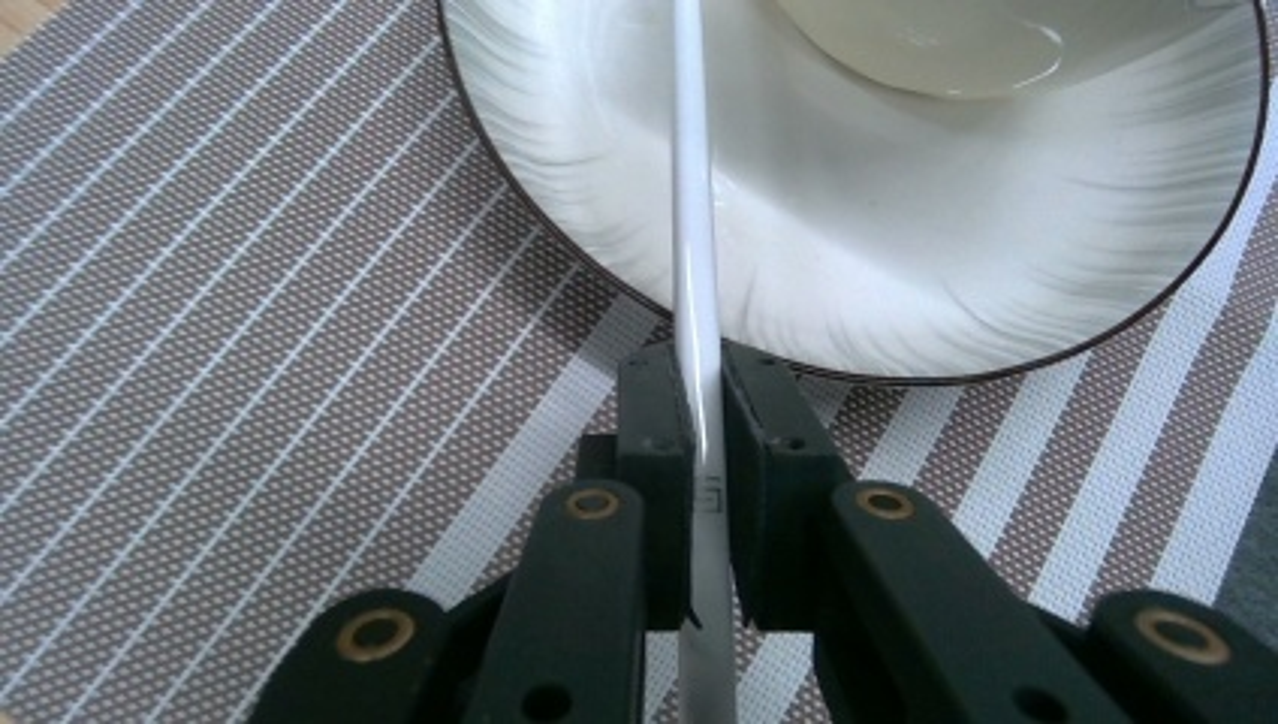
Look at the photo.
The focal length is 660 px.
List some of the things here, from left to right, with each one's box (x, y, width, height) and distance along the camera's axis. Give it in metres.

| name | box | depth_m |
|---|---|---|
| striped woven placemat | [0, 0, 1278, 721] | 0.144 |
| white plate | [443, 0, 823, 380] | 0.153 |

